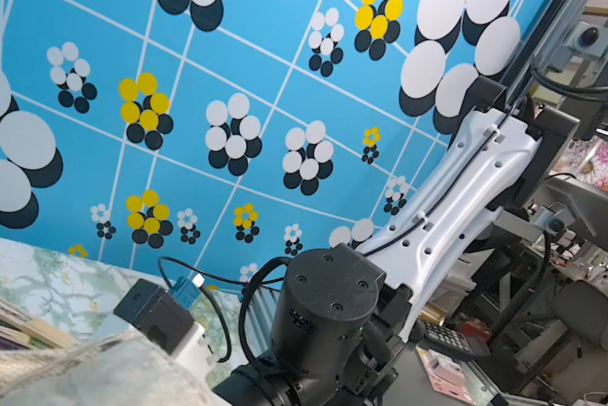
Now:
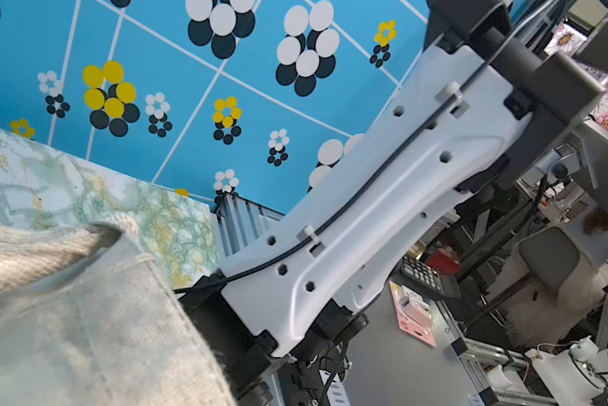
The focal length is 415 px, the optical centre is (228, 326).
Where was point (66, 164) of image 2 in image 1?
[114, 274]
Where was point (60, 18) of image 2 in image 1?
[107, 165]
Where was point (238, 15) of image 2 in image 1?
[248, 141]
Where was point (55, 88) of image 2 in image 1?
[104, 216]
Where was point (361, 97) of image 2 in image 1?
[360, 188]
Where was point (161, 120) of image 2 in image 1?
[190, 230]
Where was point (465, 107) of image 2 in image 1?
moved
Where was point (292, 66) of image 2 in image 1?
[296, 173]
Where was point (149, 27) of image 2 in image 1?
[178, 161]
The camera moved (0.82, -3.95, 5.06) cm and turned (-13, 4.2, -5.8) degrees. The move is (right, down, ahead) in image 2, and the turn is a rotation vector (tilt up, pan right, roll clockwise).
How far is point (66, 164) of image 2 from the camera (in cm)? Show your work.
Same point in image 1: (114, 274)
Lens distortion: small, but non-square pixels can throw off triangulation
Depth ≈ 58.6 cm
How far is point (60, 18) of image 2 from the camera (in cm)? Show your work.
Same point in image 1: (107, 165)
Lens distortion: small, but non-square pixels can throw off triangulation
Depth ≈ 50.7 cm
